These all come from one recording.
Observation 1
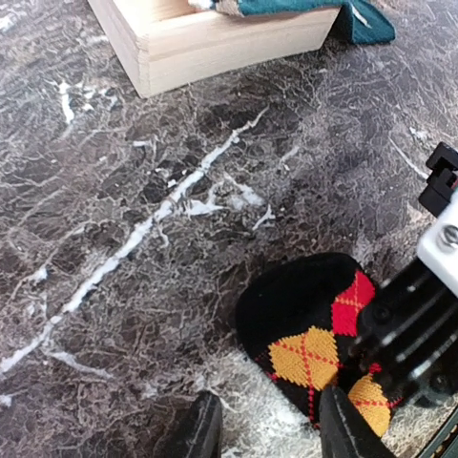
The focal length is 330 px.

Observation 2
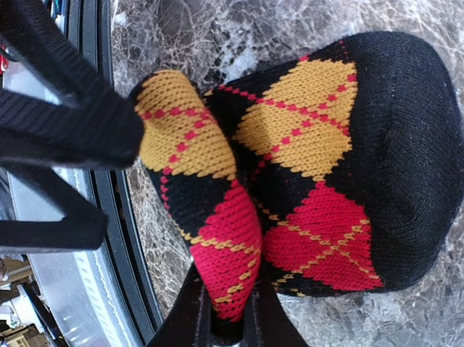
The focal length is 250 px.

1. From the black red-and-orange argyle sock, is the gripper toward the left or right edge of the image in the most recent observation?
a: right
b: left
b
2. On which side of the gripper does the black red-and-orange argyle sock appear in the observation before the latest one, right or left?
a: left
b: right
b
